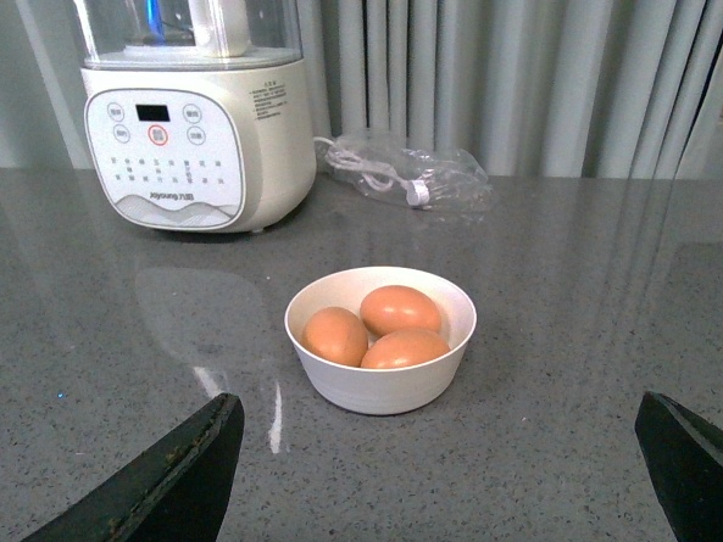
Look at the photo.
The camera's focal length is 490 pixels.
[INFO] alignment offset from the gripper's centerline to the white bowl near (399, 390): 0.4 centimetres left, 10.9 centimetres down
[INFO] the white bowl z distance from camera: 26.9 centimetres
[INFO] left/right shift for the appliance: 18.1 centimetres left
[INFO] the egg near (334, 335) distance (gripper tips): 19.6 centimetres
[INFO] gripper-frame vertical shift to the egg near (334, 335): 9.6 centimetres down
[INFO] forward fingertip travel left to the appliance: 37.6 centimetres
